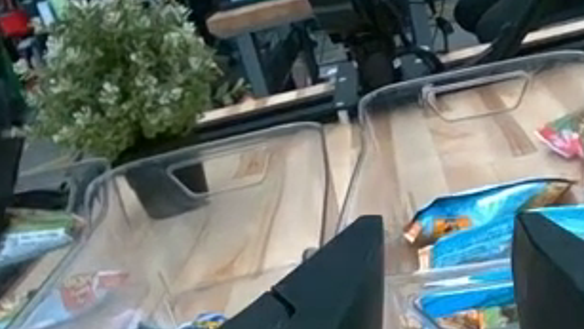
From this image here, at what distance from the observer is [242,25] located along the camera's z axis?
6.730 ft

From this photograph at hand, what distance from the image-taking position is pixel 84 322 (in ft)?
1.363

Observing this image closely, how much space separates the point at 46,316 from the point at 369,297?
0.337 meters

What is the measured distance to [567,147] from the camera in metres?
0.484

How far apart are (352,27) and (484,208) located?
1.143 ft

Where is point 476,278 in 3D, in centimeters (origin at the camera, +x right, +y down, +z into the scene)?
(10.6, 6.6, 34.4)

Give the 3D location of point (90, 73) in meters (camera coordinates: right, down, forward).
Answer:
(-0.170, -0.080, 0.563)

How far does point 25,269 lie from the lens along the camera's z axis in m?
0.623

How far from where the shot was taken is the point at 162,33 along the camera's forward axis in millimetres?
577

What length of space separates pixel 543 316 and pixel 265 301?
40 millimetres

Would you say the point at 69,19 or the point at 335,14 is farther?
the point at 335,14

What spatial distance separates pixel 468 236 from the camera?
397mm

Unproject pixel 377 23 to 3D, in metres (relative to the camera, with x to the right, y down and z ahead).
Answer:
(0.101, -0.164, 0.706)

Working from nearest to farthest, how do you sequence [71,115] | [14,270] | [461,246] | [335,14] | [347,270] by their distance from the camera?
1. [347,270]
2. [461,246]
3. [71,115]
4. [14,270]
5. [335,14]

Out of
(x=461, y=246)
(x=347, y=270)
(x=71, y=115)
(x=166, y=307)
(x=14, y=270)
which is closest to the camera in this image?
(x=347, y=270)

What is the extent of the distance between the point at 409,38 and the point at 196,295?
40.9 centimetres

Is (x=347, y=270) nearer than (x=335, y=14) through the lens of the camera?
Yes

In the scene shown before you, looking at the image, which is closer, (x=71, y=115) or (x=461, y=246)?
(x=461, y=246)

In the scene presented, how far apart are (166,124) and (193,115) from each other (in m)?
0.028

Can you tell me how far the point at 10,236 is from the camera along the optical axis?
1.406 feet

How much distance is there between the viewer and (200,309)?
0.465m

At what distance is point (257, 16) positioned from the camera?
2.042m
